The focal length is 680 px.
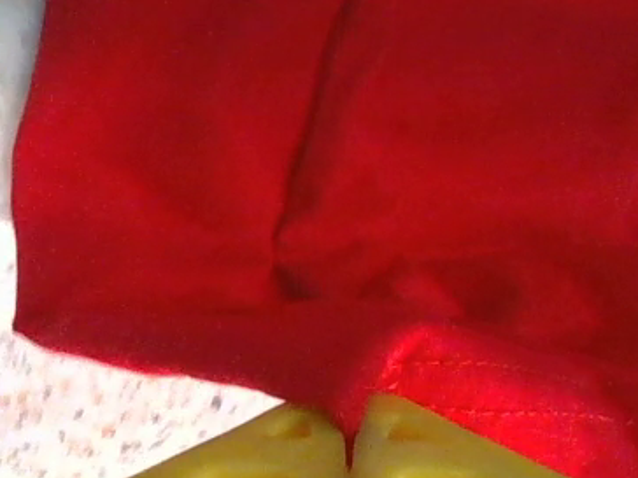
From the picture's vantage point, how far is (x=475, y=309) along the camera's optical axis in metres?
0.210

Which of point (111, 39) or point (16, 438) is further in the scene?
point (16, 438)

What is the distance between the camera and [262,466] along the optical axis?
0.240 ft

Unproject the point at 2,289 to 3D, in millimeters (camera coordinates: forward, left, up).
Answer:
(171, 78, -12)

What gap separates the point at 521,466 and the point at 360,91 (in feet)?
0.429

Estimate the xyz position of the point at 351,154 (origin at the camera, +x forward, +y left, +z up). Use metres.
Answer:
(0.191, -0.009, 0.024)

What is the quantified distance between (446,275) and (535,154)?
5.1cm

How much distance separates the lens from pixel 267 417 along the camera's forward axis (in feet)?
0.275

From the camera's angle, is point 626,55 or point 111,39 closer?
point 111,39

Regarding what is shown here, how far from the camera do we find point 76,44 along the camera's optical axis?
5.90 inches

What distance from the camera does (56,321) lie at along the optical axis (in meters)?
0.171

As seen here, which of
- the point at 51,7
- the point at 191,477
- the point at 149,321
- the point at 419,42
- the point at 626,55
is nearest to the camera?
the point at 191,477

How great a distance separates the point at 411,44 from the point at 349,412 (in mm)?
131

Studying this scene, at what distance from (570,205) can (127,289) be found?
0.149 metres

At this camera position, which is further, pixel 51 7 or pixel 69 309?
pixel 69 309

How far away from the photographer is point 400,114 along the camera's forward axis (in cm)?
19.5

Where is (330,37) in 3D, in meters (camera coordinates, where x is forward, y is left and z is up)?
(0.179, -0.003, 0.054)

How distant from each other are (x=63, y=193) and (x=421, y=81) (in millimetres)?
102

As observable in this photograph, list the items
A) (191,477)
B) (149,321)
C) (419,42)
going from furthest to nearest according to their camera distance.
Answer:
(419,42) > (149,321) > (191,477)

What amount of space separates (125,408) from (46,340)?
0.128 feet

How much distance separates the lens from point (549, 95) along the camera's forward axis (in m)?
0.217

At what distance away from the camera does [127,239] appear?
172 mm

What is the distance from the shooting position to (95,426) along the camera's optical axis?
0.201m
